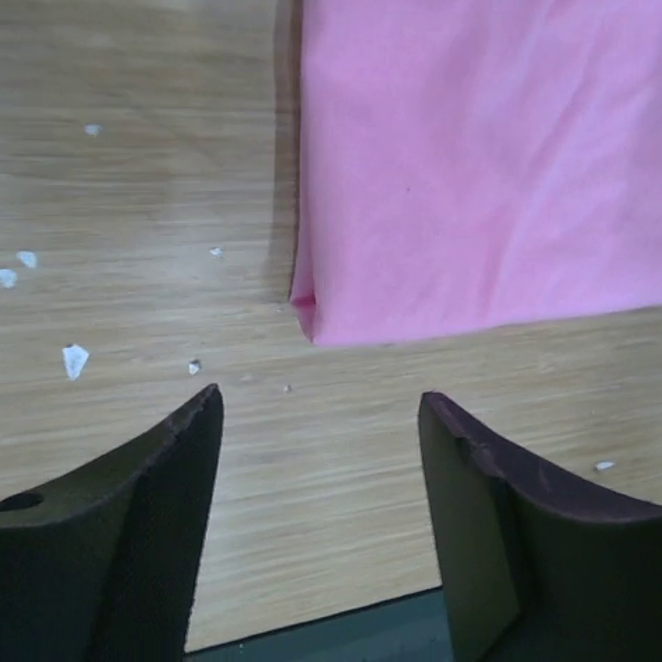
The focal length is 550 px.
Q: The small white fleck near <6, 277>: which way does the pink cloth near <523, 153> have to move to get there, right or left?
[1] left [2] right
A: 1
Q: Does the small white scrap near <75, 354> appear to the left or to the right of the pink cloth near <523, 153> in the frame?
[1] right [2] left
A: 2
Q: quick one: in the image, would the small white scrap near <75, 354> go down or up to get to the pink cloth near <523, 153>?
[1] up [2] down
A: 1
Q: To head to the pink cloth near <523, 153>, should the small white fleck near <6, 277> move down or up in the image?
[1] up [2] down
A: 1
